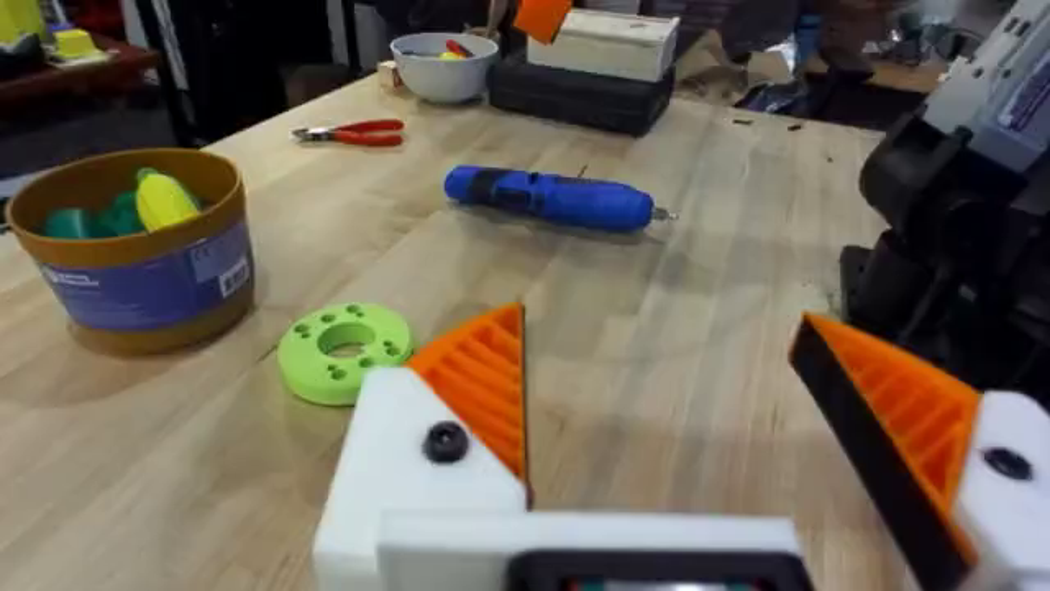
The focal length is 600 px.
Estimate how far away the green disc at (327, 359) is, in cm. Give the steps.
Real size ≈ 8.6 cm
Edges: (293, 389), (388, 309)
Size in the image = √((388 - 293)² + (389 - 309)²) = 124 px
Distance = focal length × real size / size in the image = 600 × 8.6 / 124 = 41.6 cm
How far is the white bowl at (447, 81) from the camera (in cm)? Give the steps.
Real size ≈ 12.1 cm
Edges: (399, 68), (488, 68)
Size in the image = 488 - 399 = 89 px
Distance = focal length × real size / size in the image = 600 × 12.1 / 89 = 81.6 cm
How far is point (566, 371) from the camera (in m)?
0.42
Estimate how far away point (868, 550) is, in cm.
31.8
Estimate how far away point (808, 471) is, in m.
0.36
